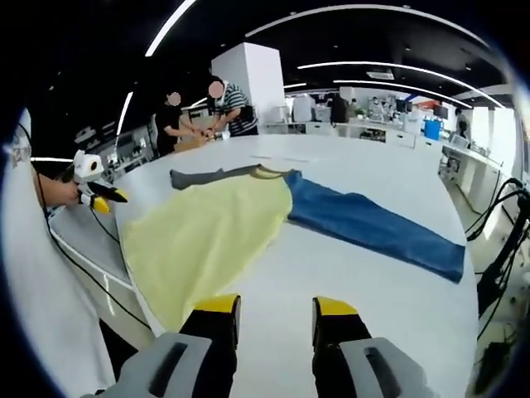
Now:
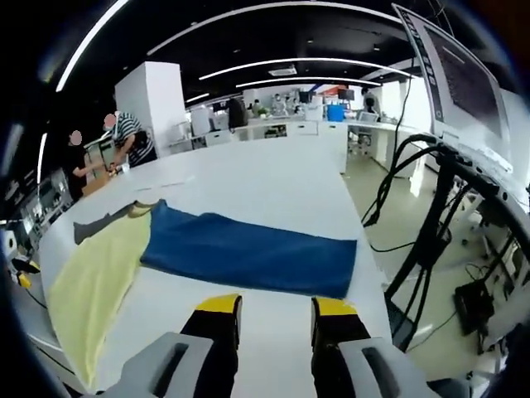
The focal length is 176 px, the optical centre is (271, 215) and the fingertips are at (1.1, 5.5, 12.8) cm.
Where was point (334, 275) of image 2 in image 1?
[453, 266]
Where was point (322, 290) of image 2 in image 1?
[447, 274]
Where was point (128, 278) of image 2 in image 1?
[274, 230]
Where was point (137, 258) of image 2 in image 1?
[284, 215]
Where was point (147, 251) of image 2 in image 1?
[296, 211]
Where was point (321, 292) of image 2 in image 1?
[446, 275]
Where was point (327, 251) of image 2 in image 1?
[448, 248]
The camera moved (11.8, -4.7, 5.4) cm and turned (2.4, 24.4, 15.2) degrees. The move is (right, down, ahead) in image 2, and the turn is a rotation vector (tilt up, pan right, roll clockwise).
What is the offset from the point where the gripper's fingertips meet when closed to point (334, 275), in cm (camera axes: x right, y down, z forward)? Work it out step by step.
In image 1: (453, 266)
Lens distortion: too large to triangulate
Depth by eye ≈ 17.4 cm
Right of the camera ≈ 6.8 cm
Down from the camera ≈ 6.5 cm
From the fingertips = (right, down, depth) - fingertips = (6.8, 6.5, 17.4) - (1.1, 5.5, 12.8) = (5.7, 1.0, 4.6) cm
Between the fingers? no
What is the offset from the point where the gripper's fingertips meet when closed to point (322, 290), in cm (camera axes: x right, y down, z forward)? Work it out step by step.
In image 1: (447, 274)
Lens distortion: too large to triangulate
Depth by eye ≈ 16.3 cm
Right of the camera ≈ 5.2 cm
Down from the camera ≈ 7.7 cm
From the fingertips = (right, down, depth) - fingertips = (5.2, 7.7, 16.3) - (1.1, 5.5, 12.8) = (4.1, 2.2, 3.5) cm
Between the fingers? no
